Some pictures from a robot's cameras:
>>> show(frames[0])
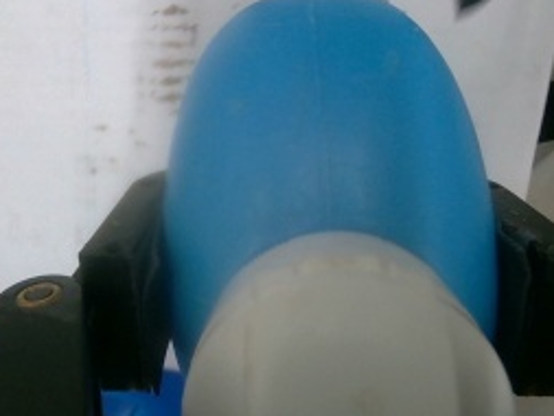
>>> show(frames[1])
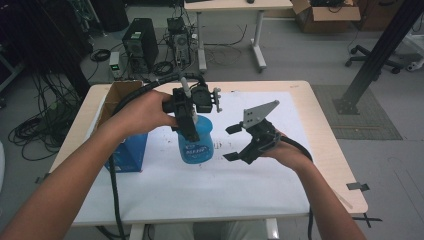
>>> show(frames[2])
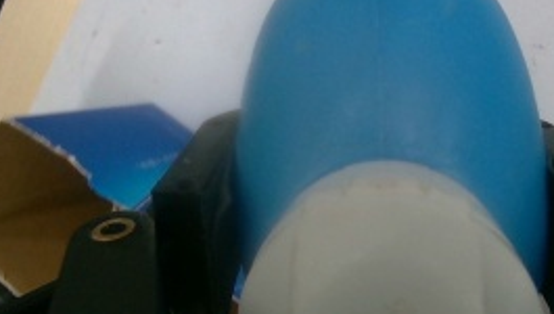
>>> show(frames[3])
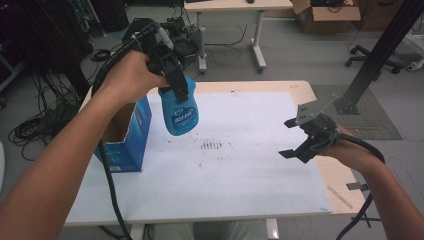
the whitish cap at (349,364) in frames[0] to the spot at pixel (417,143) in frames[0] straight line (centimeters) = 4.1
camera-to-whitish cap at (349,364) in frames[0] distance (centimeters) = 5.8
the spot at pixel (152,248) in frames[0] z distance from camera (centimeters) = 8.3
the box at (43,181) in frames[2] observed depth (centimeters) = 38.6
